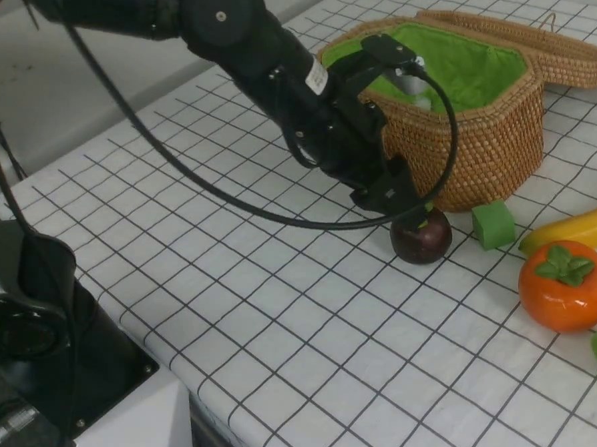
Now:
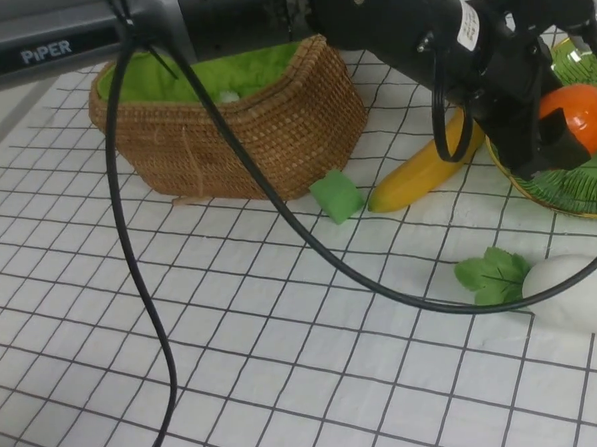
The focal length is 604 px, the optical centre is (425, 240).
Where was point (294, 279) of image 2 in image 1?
[429, 284]
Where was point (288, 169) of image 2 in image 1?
[459, 185]
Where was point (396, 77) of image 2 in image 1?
[581, 134]
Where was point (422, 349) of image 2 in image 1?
[530, 397]
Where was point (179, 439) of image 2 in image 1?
[288, 386]
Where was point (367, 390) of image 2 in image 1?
[468, 413]
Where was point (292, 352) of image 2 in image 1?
[409, 350]
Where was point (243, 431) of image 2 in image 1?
[345, 403]
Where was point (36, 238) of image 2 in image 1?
[216, 163]
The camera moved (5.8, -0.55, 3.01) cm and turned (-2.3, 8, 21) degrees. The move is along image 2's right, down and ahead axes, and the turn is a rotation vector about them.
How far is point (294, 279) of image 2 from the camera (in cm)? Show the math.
Match in image 1: (429, 284)
Lens distortion: small
With the camera's turn undone = (429, 284) rotated by (2.3, -8, -21) degrees = (357, 271)
Disparity in x = 357 - 294 = 63 px
Pixels from centre = 357 - 425 = -68 px
Depth = (focal length × move right - pixels from centre × move ahead) / disparity = (604 × 5.8 - (-68) × 3.01) / 63 = (3503.2 - (-204.68)) / 63 = 3707.88 / 63 = 58.9 cm
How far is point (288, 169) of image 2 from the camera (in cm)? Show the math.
Match in image 1: (459, 185)
Lens distortion: small
With the camera's turn undone = (459, 185) rotated by (2.3, -8, -21) degrees = (350, 167)
Disparity in x = 350 - 288 = 62 px
Pixels from centre = 350 - 425 = -75 px
Depth = (focal length × move right - pixels from centre × move ahead) / disparity = (604 × 5.8 - (-75) × 3.01) / 62 = (3503.2 - (-225.75)) / 62 = 3728.95 / 62 = 60.1 cm
